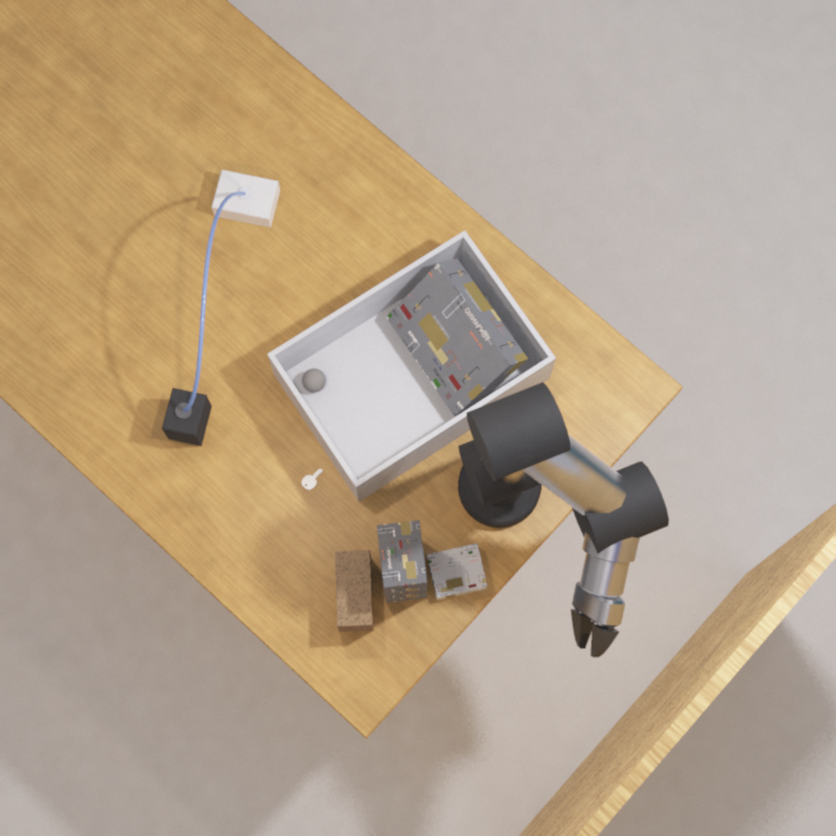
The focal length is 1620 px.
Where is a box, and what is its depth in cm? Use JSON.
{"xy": [354, 591], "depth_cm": 253.8}
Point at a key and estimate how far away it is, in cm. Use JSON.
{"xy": [311, 480], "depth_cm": 265.6}
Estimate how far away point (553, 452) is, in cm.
220.7
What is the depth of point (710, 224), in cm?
354.6
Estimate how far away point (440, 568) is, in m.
2.596
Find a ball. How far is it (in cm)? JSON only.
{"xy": [313, 380], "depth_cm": 265.8}
